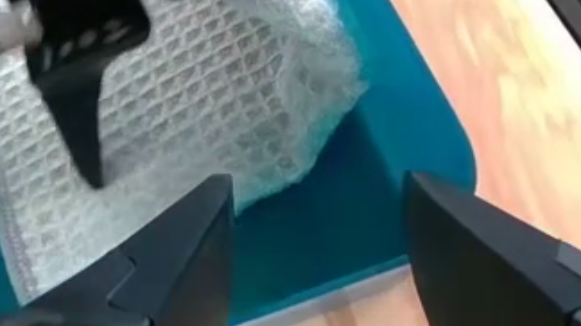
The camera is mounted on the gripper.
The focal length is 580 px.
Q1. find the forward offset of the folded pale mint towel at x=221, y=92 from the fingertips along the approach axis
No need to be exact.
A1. around 8 cm

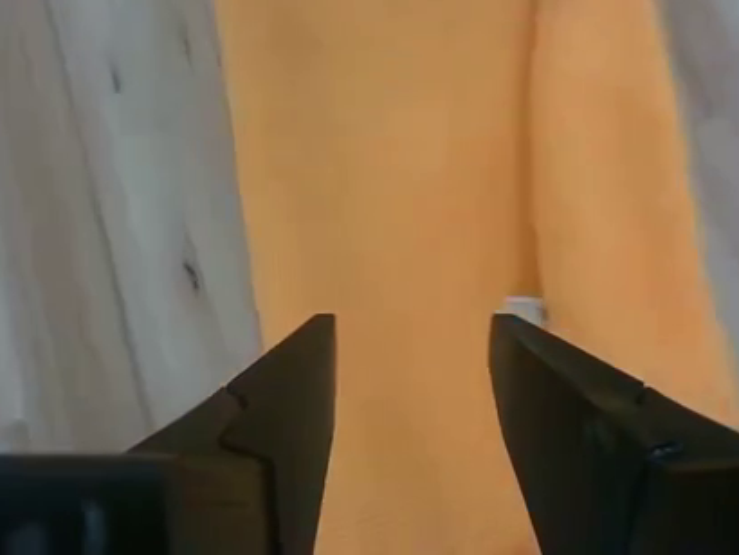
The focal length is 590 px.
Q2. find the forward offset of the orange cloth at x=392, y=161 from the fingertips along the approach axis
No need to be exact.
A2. around 11 cm

